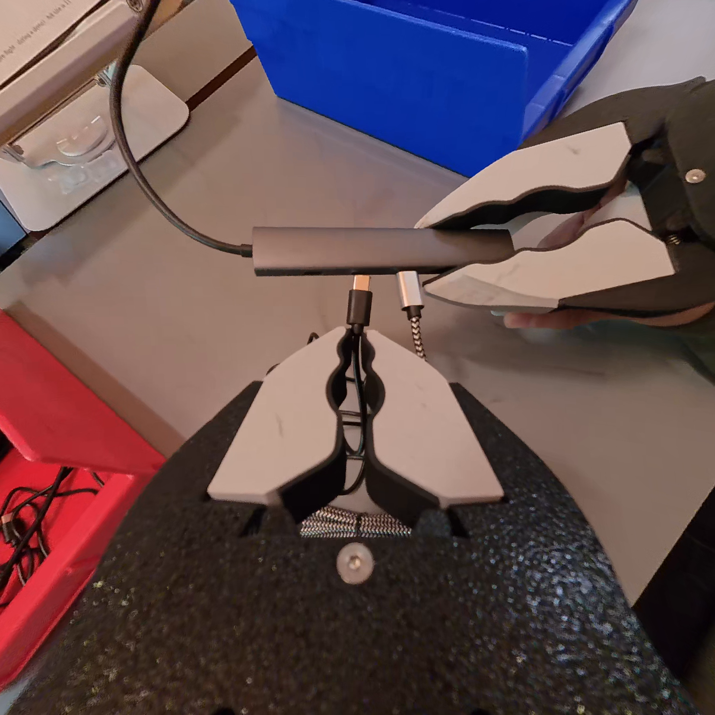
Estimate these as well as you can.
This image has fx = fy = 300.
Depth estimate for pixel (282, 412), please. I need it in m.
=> I'd say 0.083 meters.
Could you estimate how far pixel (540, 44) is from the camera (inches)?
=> Its depth is about 11.9 inches.
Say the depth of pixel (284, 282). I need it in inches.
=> 10.6 inches from the camera.
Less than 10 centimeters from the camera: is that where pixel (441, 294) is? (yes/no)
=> no
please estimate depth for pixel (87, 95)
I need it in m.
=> It's 0.383 meters away.
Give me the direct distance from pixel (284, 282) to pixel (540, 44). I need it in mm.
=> Close to 354 millimeters.
